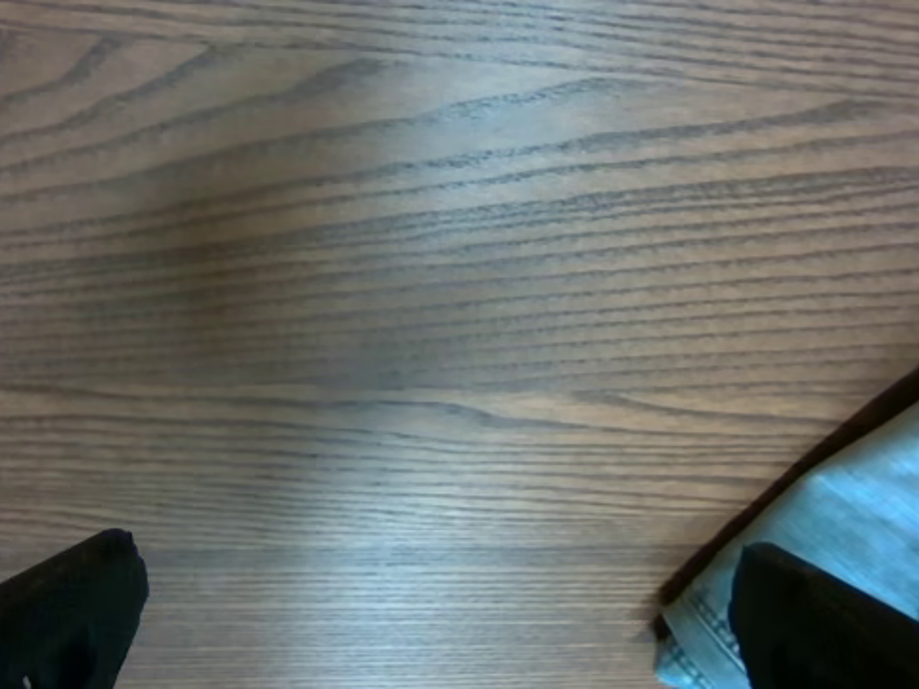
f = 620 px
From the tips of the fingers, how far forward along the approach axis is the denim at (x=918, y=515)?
13.3 centimeters
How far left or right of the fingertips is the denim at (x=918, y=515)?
20.4 centimeters right
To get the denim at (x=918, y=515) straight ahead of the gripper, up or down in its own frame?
down
